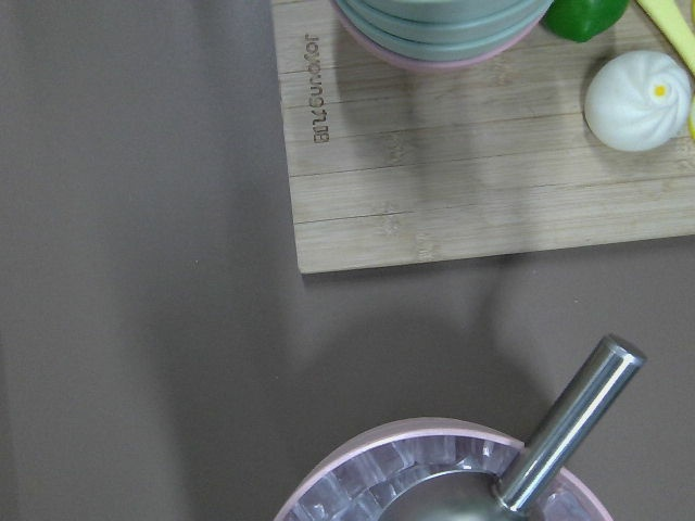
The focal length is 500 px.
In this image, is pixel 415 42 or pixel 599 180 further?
pixel 599 180

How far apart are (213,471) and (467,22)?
319 millimetres

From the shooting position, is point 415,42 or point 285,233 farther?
point 285,233

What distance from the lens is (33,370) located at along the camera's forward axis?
0.35 metres

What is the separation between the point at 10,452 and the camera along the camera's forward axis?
351 mm

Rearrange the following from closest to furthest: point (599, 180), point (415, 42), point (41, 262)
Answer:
point (415, 42) < point (599, 180) < point (41, 262)

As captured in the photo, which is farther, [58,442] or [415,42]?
[58,442]

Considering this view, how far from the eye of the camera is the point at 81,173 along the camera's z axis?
0.35 m

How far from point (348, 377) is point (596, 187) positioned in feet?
0.68

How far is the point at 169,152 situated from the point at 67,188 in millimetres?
75

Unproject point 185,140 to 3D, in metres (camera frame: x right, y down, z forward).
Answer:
(-0.113, -0.082, 0.346)

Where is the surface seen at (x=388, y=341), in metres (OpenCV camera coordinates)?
(0.027, 0.057, 0.346)

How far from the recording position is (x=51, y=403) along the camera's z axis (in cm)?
35.0

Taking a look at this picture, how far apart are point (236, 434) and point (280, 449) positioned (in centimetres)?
3.3

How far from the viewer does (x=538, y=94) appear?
0.33 m

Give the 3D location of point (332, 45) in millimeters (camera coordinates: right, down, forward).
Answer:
(-10, -140, 328)

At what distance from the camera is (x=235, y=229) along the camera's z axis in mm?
346

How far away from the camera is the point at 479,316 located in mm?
345

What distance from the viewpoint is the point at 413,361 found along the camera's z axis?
34.6 cm

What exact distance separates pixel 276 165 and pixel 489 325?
183 millimetres

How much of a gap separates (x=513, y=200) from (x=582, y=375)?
5.84 inches

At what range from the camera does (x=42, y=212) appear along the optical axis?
1.142 ft

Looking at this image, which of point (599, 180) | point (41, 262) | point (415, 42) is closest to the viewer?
point (415, 42)
